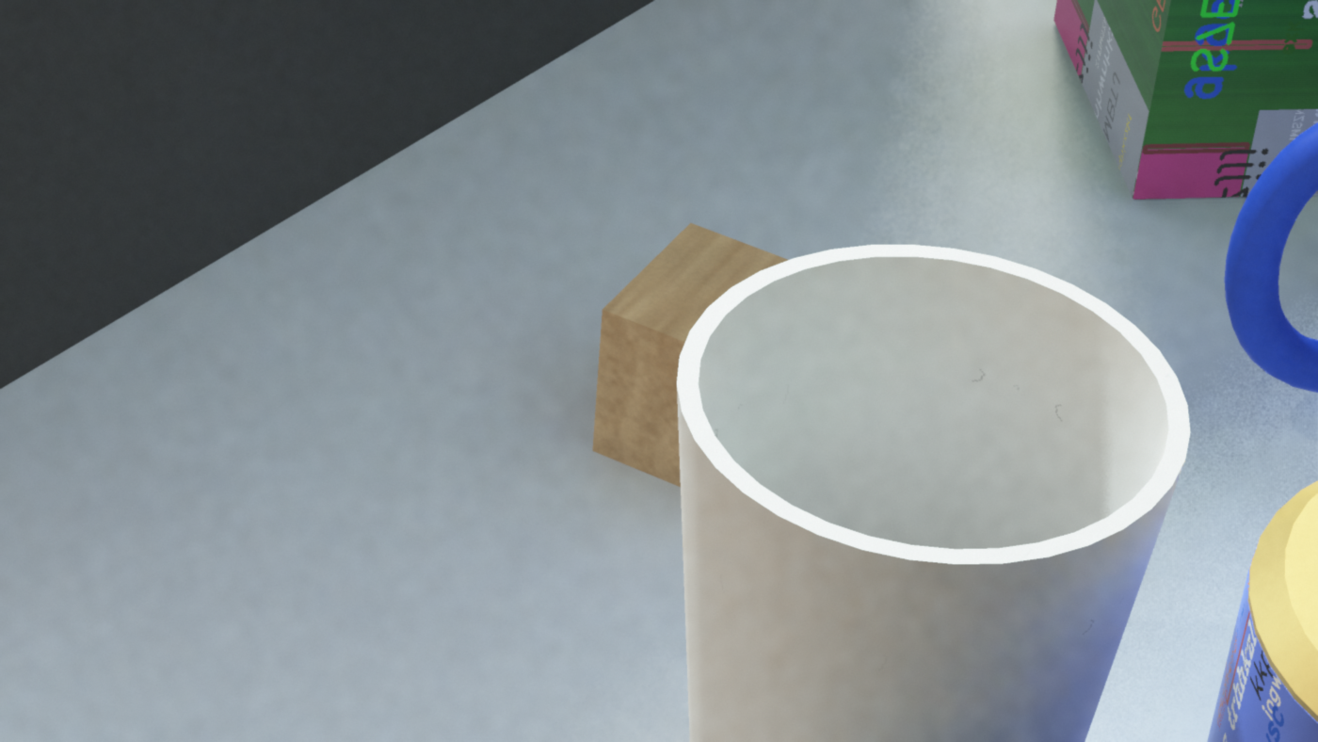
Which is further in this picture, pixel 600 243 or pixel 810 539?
pixel 600 243

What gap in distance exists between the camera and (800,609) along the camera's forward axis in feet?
1.406

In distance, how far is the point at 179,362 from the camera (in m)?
0.617

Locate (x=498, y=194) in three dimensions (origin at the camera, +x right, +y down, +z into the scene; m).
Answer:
(-0.034, -0.038, 0.670)

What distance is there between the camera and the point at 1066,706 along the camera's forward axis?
446 millimetres

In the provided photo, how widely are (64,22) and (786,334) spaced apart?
177 millimetres

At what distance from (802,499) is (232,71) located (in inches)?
7.41

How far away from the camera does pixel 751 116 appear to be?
701 millimetres

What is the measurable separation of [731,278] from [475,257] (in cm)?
7.8

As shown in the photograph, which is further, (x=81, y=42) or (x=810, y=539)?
(x=81, y=42)

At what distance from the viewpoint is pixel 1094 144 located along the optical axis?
701 mm

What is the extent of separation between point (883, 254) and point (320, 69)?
208 millimetres

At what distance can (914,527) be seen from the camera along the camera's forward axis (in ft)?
1.625

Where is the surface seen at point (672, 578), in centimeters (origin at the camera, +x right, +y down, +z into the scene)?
(0.3, 3.8, 57.6)

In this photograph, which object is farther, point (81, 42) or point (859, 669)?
point (81, 42)

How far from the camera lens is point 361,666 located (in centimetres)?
55.2

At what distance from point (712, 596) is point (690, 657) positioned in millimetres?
23

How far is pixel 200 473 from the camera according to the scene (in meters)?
0.590

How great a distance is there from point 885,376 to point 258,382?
0.175 meters

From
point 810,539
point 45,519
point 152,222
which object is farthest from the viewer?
point 152,222

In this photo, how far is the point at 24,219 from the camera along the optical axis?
0.591 metres

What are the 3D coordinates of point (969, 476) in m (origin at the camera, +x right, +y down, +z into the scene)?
(0.048, 0.016, 0.488)

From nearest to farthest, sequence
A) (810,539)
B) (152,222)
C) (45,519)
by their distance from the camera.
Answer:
(810,539) < (45,519) < (152,222)
